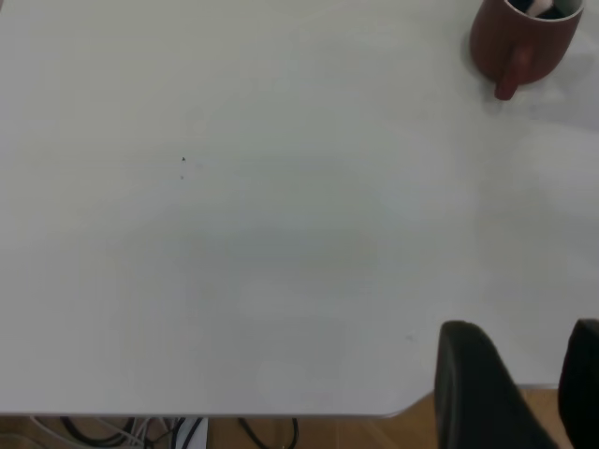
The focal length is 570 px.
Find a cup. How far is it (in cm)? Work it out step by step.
Position in the image: (517, 49)
Endpoints: (471, 50), (565, 50)
Span in pixels = 565 - 471 = 94 px
Actual span ≈ 8.7 cm
Distance from the camera = focal length × actual span / span in pixels = 570 × 8.7 / 94 = 52.8 cm
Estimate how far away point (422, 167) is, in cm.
53.4
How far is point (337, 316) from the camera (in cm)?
47.1
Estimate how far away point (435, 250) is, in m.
0.498
